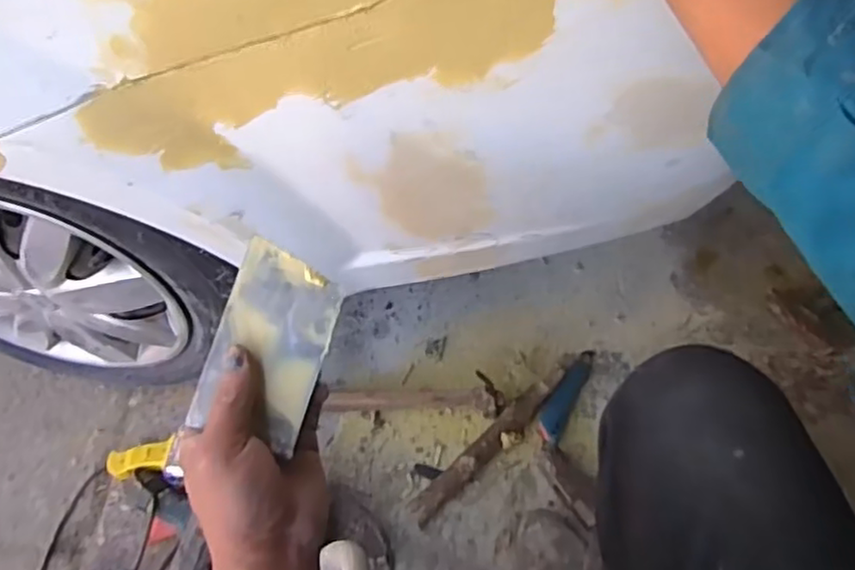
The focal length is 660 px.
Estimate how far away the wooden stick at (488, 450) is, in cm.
95.4
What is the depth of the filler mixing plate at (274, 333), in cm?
44.1
